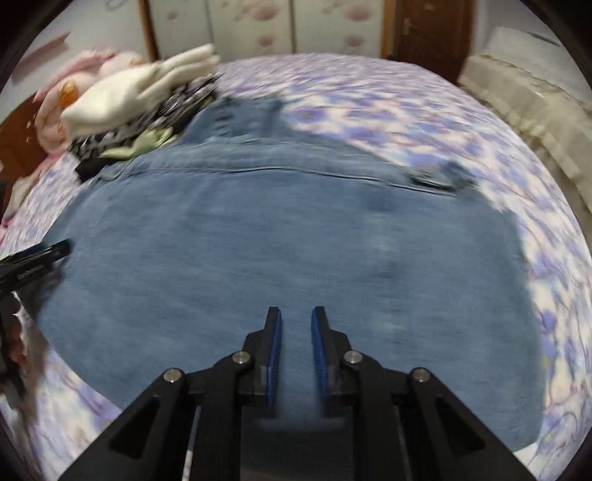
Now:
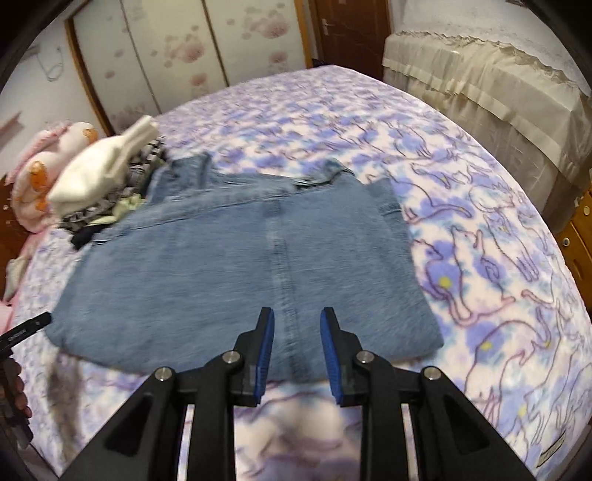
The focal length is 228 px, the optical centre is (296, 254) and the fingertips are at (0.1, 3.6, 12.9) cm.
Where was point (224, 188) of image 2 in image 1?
[302, 146]
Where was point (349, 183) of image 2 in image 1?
[478, 202]
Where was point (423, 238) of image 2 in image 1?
[536, 302]
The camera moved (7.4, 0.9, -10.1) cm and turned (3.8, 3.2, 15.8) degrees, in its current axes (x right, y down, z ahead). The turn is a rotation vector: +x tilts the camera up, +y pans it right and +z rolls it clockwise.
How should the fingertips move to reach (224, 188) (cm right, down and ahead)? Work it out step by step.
In image 1: (302, 146)
Lens distortion: too large to triangulate
Depth by eye ~ 32.1 cm
Right of the camera ~ -11.0 cm
Down from the camera ~ -10.0 cm
From the fingertips = (right, down, depth) - fingertips = (-11.0, -10.0, 32.1) - (0.1, 3.6, 12.9) = (-11.1, -13.6, 19.2) cm
Between the fingers? no
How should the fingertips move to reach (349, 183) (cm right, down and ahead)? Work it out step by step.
In image 1: (478, 202)
Lens distortion: too large to triangulate
Depth by eye ~ 27.6 cm
Right of the camera ~ 6.7 cm
Down from the camera ~ -9.1 cm
From the fingertips = (right, down, depth) - fingertips = (6.7, -9.1, 27.6) - (0.1, 3.6, 12.9) = (6.6, -12.7, 14.7) cm
Between the fingers? no
